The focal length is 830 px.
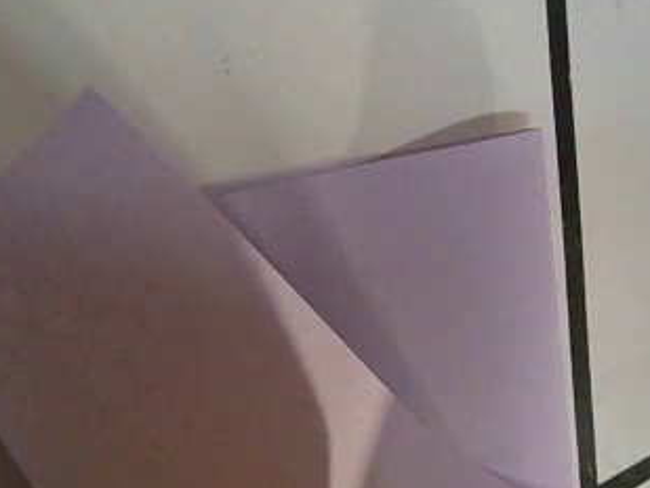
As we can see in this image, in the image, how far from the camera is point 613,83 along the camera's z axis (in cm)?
11.5

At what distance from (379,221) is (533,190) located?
25 millimetres

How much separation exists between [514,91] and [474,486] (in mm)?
50

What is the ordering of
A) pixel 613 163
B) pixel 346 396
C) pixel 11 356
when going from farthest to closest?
pixel 613 163, pixel 346 396, pixel 11 356

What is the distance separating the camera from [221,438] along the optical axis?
0.08m

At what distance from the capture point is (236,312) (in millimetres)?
83

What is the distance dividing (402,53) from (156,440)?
0.161ft

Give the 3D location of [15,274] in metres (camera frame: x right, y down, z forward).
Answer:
(-0.026, 0.003, 0.071)

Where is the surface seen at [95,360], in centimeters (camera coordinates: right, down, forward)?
(-2.0, 1.1, 7.5)

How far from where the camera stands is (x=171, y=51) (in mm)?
78

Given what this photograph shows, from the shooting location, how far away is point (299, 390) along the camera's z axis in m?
0.09

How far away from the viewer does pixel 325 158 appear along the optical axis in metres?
0.09

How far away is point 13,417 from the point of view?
0.07 m

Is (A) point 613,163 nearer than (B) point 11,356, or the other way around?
(B) point 11,356

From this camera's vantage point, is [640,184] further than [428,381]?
Yes

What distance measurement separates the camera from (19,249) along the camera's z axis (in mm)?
71

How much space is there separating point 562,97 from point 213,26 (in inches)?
2.00

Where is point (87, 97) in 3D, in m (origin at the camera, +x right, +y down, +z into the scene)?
(-0.020, -0.012, 0.074)

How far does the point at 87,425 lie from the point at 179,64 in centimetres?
3.4

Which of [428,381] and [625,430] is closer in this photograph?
[428,381]

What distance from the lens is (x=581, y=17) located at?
0.11 meters

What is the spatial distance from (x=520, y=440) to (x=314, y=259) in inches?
1.64

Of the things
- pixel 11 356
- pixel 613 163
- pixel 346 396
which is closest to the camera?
pixel 11 356
